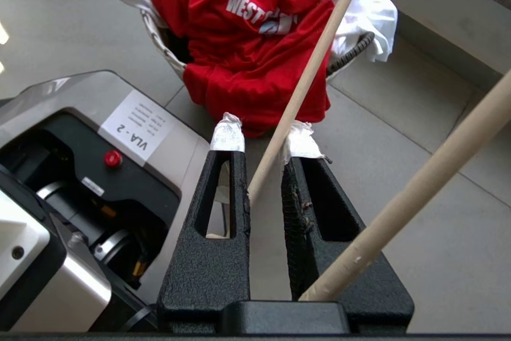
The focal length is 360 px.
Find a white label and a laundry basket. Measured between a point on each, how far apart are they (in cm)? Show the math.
White label: at (140, 124), depth ≈ 60.1 cm
Laundry basket: at (162, 39), depth ≈ 58.8 cm
Difference across the image ≈ 14.3 cm
Depth difference = 60.1 - 58.8 = 1.3 cm
Total distance = √(difference across the image² + depth difference²) = √(14.3² + 1.3²) = 14.4 cm
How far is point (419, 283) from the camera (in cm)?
77.2
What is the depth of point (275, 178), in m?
0.814
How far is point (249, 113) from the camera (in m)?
0.535
